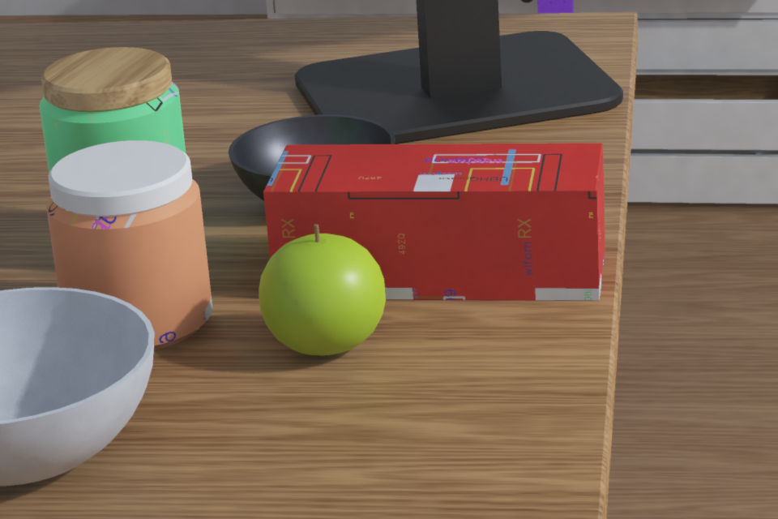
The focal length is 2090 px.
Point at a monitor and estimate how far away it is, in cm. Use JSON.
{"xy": [462, 78], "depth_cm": 153.2}
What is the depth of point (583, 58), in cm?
158.9
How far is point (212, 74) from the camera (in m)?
1.641
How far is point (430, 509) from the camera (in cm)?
103.7
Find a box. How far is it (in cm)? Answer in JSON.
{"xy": [453, 215], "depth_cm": 122.4}
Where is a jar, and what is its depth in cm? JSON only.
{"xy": [133, 232], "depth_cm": 117.5}
